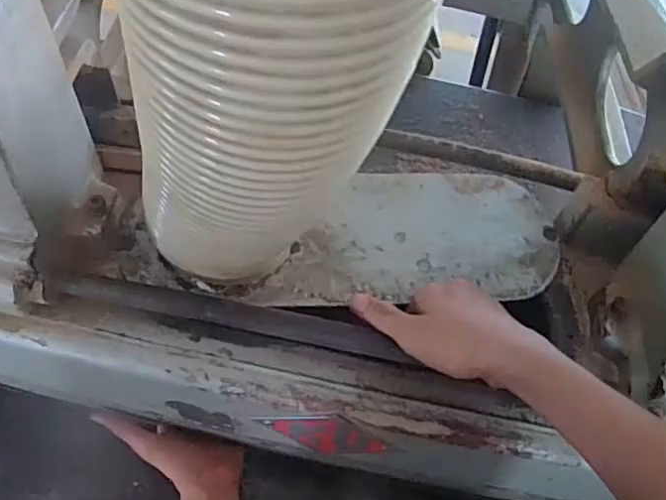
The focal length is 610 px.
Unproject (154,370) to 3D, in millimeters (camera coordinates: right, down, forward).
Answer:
(-142, 97, 469)

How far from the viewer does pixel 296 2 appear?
0.546 feet

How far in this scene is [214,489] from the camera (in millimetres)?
516

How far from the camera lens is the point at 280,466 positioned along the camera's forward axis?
62.9 cm

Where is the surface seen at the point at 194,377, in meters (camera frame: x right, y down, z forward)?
(-0.109, 0.101, 0.468)

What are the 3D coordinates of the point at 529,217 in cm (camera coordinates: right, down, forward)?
(19.5, -3.4, 57.3)

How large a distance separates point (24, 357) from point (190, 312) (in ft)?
0.539

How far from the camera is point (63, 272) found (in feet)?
1.570

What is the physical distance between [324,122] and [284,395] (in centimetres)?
28.6

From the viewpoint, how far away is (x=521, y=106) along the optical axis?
91.8 cm

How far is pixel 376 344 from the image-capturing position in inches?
18.39

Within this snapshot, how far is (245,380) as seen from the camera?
0.470 meters

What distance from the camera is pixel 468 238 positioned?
21.62 inches

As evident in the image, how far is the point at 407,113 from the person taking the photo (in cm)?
87.9
